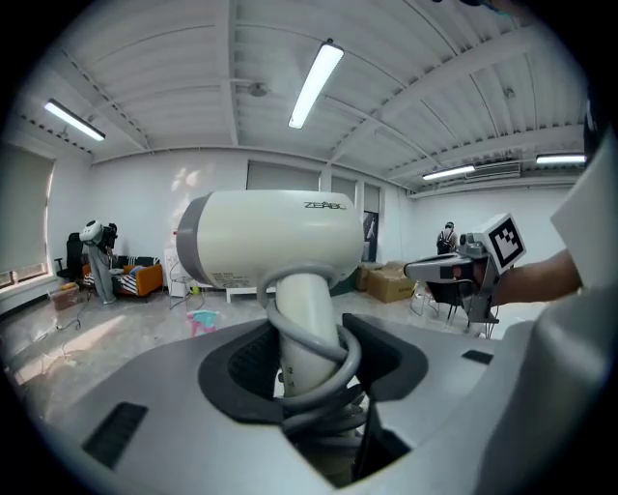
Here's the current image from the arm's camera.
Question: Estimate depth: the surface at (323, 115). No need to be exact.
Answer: 1.7 m.

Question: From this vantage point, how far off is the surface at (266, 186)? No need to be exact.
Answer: 2.7 m.

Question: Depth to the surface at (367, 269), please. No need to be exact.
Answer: 2.8 m.

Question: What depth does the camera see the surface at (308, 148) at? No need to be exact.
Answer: 2.6 m.

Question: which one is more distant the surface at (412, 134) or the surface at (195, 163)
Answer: The surface at (195, 163).

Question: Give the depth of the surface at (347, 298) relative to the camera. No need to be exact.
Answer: 2.5 m.

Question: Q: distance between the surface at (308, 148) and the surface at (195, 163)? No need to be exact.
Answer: 2.2 m.

